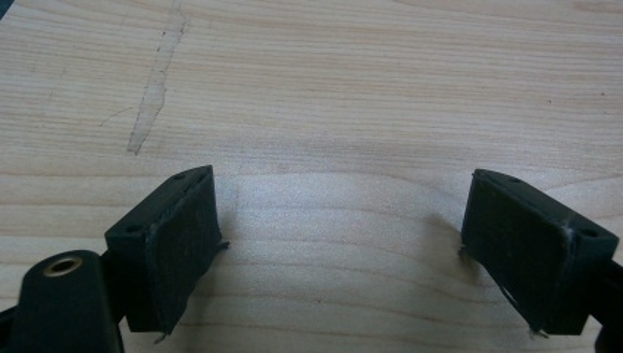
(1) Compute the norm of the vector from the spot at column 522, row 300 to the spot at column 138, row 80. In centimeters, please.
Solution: about 15.6cm
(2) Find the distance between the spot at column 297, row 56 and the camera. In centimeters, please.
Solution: about 14.3cm
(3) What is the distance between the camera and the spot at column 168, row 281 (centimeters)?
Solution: about 6.6cm
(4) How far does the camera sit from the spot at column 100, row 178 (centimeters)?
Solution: about 11.6cm
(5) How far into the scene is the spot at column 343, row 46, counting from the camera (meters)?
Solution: about 0.146m
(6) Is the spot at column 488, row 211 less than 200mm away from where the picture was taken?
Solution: yes
